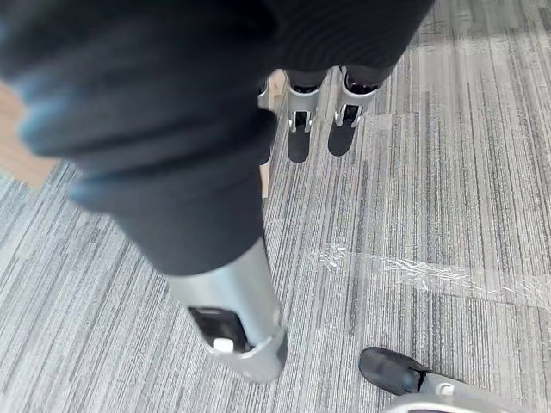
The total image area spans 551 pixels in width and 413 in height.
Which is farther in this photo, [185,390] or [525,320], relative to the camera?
[185,390]

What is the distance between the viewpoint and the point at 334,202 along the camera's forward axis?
65.8 centimetres

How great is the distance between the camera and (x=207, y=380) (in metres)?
0.59

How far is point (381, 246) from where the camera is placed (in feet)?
1.90

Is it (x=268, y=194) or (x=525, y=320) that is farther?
(x=268, y=194)

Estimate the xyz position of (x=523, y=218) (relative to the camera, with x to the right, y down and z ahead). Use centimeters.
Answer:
(50.3, 0.6, 50.4)

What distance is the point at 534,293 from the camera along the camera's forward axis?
1.495 feet

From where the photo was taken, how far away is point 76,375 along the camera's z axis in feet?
2.34

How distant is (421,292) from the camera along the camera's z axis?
0.52 metres

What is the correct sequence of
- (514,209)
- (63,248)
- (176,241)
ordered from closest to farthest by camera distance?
(176,241), (514,209), (63,248)

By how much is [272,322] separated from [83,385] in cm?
90.0

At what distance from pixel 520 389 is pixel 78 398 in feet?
3.17

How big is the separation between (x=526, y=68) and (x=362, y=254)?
616 millimetres

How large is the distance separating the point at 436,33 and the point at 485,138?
390 mm

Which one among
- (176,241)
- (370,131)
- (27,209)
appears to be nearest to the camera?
(176,241)

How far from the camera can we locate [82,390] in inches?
27.12

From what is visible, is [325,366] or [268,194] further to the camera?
[268,194]

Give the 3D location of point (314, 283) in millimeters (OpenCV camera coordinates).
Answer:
(111, 154, 597)

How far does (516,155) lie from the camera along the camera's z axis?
0.55 m

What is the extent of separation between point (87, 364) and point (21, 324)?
1.249ft

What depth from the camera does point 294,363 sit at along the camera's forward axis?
549 millimetres

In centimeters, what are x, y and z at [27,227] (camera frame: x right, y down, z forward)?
(-101.5, 4.9, 111.8)

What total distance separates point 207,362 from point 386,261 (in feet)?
1.52
